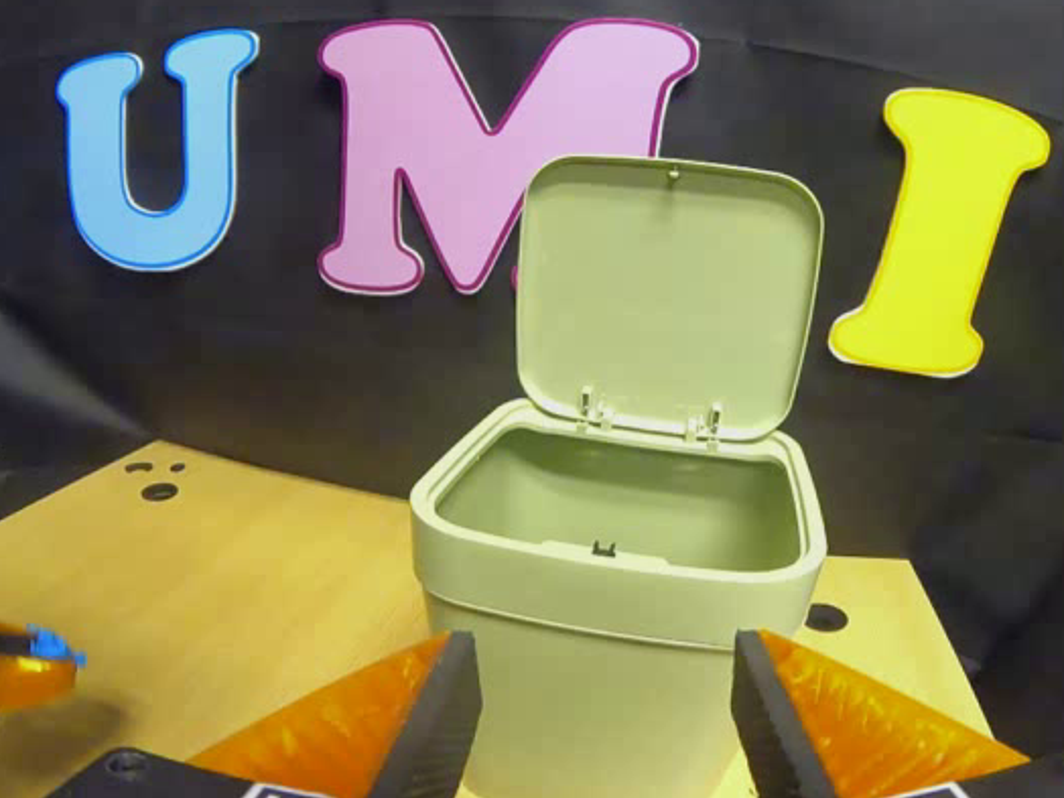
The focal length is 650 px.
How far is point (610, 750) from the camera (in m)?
0.307
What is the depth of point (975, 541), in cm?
66.9
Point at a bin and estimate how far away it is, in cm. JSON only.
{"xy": [618, 612], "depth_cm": 26.6}
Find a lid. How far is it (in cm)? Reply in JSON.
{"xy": [667, 297], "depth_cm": 42.0}
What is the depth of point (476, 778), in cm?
35.1
